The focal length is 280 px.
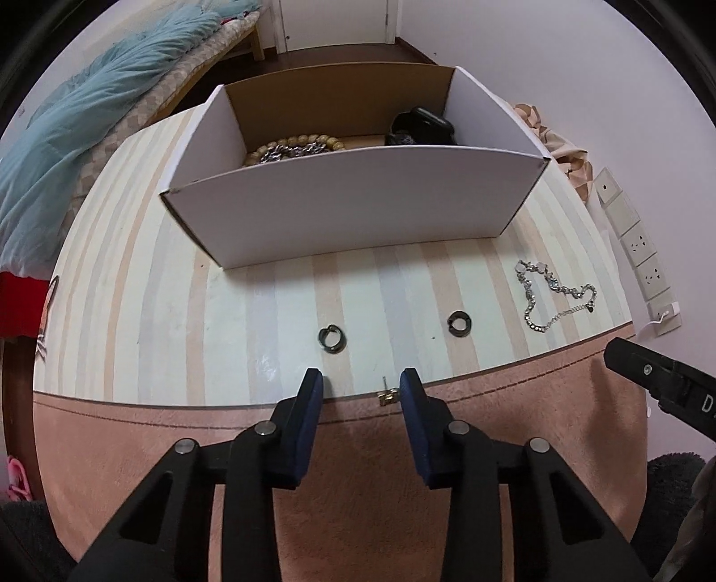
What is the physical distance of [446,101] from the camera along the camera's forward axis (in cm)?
17.0

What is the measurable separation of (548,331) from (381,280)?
10.9cm

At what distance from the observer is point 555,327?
0.461 ft

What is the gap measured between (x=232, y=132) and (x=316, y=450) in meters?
0.213

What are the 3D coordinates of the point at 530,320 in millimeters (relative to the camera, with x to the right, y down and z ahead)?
(101, 10, 141)

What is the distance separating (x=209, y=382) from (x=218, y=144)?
0.144 metres

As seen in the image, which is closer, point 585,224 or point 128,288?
point 128,288

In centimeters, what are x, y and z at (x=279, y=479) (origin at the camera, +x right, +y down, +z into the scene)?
(-2.2, 4.9, 6.3)

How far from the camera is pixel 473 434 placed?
0.235 feet

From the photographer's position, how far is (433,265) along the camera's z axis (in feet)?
0.509

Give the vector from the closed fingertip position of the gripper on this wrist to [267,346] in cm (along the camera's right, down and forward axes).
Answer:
(-4.8, -1.3, 0.7)

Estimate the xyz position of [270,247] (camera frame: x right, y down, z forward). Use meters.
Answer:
(-0.048, -0.031, 0.142)

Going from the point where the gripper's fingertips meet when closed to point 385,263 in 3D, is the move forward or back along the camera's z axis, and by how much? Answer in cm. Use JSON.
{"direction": "forward", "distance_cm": 2.5}

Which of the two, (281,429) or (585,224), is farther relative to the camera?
(585,224)

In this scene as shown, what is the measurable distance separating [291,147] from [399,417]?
20.3cm

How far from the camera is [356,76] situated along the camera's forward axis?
0.148 metres

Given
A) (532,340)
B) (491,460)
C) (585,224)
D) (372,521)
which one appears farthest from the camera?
(585,224)

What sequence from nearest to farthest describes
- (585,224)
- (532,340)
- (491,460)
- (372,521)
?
1. (491,460)
2. (372,521)
3. (532,340)
4. (585,224)

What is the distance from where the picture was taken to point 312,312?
0.473 ft

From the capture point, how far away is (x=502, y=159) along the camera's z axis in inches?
3.90

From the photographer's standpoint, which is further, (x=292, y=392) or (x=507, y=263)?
(x=507, y=263)

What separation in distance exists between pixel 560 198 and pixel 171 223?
32.9cm

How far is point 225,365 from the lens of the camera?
5.22 inches

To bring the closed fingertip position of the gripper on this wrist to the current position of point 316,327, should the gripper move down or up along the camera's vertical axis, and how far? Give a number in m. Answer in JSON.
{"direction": "up", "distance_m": 0.023}

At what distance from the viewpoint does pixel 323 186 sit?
0.107 m

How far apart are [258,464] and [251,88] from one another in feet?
0.721

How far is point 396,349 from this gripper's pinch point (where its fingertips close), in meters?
0.023
